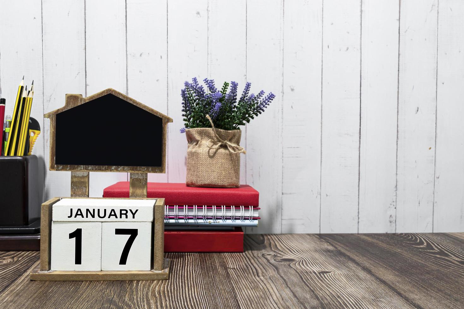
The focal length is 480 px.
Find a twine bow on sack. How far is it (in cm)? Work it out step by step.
Position in the image: (224, 142)
Endpoints: (206, 117), (246, 153)
Size in the image = sqrt((246 - 206)**2 + (153 - 117)**2) = 54 px
True size ~ 6.8 cm
Distance = focal length * true size / size in the image = 480 * 6.8 / 54 = 60.4 cm
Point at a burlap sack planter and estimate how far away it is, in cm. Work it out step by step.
Position in the image: (213, 157)
Endpoints: (211, 128), (216, 187)
Size in the image = sqrt((216 - 211)**2 + (187 - 128)**2) = 59 px
True size ~ 7.6 cm
Distance = focal length * true size / size in the image = 480 * 7.6 / 59 = 61.8 cm
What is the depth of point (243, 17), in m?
0.68
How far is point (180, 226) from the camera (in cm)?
58.5
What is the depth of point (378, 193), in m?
0.70
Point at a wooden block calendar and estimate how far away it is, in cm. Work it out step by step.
Position in the image: (105, 219)
Endpoints: (98, 279), (112, 90)
Size in the image = sqrt((112 - 98)**2 + (279 - 90)**2) = 190 px
True size ~ 19.4 cm
Distance = focal length * true size / size in the image = 480 * 19.4 / 190 = 49.0 cm
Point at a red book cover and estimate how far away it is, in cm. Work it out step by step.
Position in the image: (190, 193)
Endpoints: (104, 189), (257, 198)
Size in the image = sqrt((257 - 104)**2 + (198 - 189)**2) = 153 px
True size ~ 18.7 cm
Distance = focal length * true size / size in the image = 480 * 18.7 / 153 = 58.7 cm
